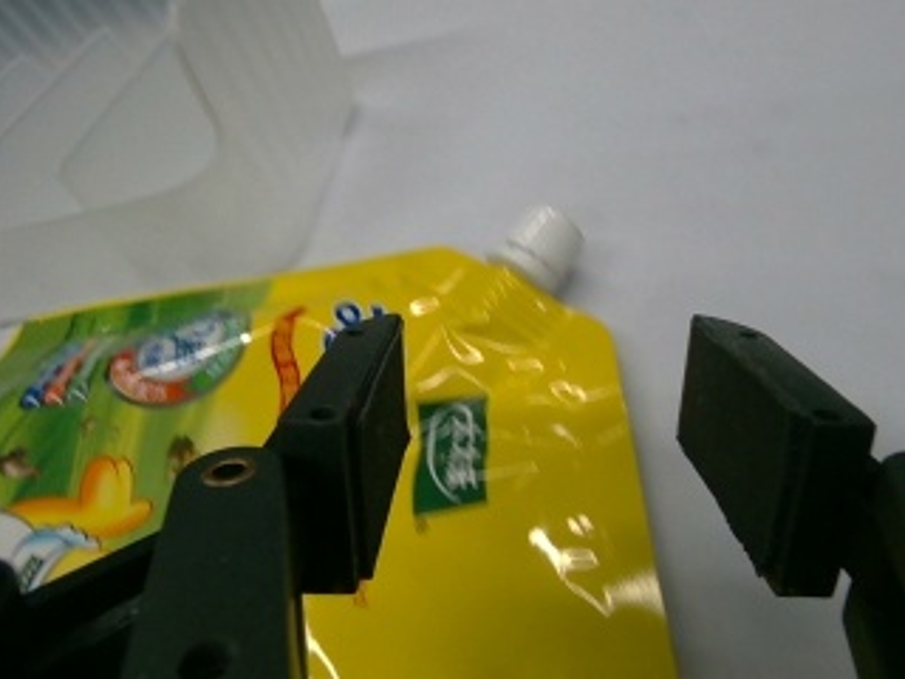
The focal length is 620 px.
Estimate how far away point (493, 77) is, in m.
0.280
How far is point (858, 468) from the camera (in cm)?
7.0
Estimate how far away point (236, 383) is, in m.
0.165
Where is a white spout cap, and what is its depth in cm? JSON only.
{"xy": [541, 239], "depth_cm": 17.7}
